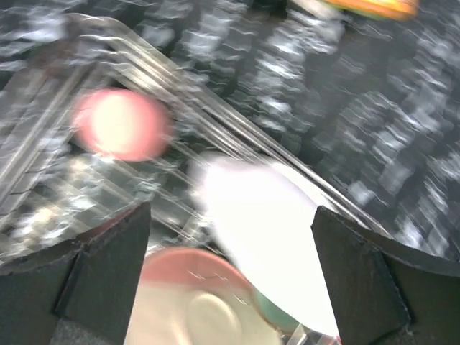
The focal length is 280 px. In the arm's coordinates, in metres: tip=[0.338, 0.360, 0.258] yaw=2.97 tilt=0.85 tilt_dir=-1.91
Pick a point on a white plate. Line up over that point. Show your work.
White plate: at (261, 208)
Where the gripper would land: (216, 199)
Offset right in the image ≈ 0.034 m
Offset up in the image ≈ -0.008 m
Image right, in the arm's axes = (cos(yaw), sin(yaw)) = (cos(2.97), sin(2.97)) = (-0.985, 0.171)
Image up, in the arm's axes = (-sin(yaw), cos(yaw)) = (-0.171, -0.985)
Move = offset right · image right + offset up · image up = 0.034 · (-0.985, 0.171) + (-0.008) · (-0.171, -0.985) = (-0.032, 0.014) m
New position = tip + move = (0.338, 0.360) + (-0.032, 0.014) = (0.306, 0.374) m
Distance to move = √((-0.032)² + 0.014²) = 0.035 m
Lined up already (within 0.02 m)? 0.035 ≥ 0.02, so no
